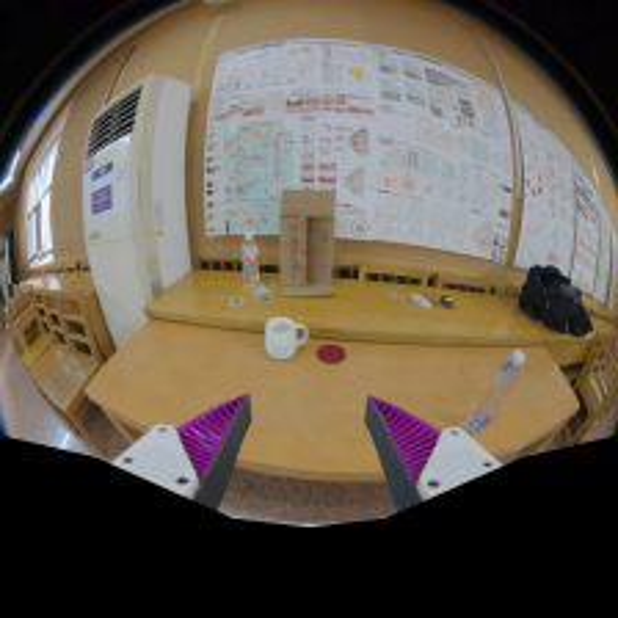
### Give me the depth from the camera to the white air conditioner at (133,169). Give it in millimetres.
about 628 mm

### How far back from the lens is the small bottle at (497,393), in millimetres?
about 369 mm

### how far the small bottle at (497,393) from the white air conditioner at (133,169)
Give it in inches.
about 52.9 in

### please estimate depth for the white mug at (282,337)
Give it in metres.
about 0.639 m

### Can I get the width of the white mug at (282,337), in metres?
about 0.112 m

